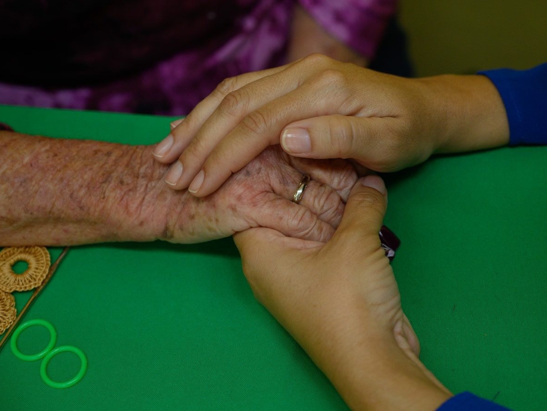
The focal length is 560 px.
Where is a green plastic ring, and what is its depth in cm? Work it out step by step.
Location: (71, 380)
Edges: (42, 379), (85, 355)
Size in pixels = sqrt((85 - 42)**2 + (379 - 355)**2) = 49 px
Physical size ~ 2.7 cm
Distance = focal length * physical size / size in pixels = 560 * 2.7 / 49 = 30.9 cm
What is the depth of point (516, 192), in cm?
37.2
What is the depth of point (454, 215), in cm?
36.7
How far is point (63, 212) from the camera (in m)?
0.339
